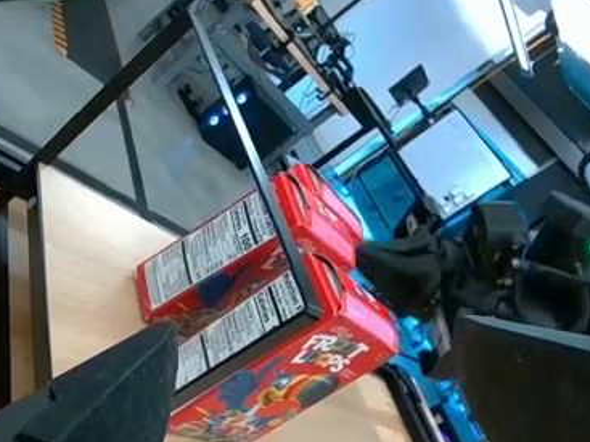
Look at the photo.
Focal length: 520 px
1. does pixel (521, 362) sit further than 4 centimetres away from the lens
Yes
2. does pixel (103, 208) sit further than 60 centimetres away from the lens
No
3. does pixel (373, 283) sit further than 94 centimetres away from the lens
No
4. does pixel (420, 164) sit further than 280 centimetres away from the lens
No
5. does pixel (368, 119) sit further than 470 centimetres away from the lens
No
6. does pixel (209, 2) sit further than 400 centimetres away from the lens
No
